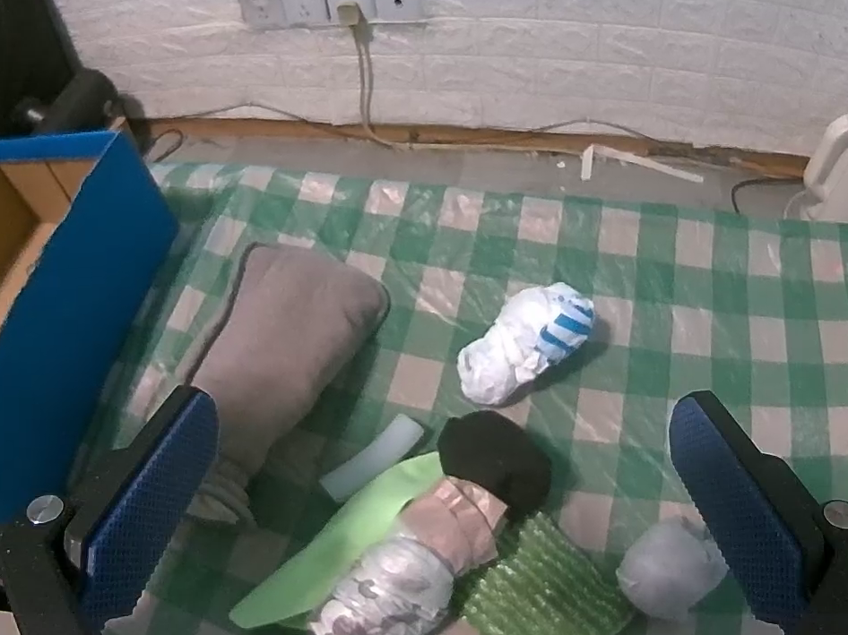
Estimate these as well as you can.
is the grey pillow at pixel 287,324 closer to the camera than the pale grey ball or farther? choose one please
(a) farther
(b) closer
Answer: a
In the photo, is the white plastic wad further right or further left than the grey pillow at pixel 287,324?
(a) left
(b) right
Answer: b
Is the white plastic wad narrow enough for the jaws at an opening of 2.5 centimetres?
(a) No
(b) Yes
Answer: a
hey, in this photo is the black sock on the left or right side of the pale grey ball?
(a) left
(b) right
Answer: a
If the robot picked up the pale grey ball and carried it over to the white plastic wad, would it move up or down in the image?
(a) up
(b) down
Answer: a
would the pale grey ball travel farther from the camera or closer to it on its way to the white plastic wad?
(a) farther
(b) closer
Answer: a
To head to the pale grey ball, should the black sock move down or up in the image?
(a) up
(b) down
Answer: b
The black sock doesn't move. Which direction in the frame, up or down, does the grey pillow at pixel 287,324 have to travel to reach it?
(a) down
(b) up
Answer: a
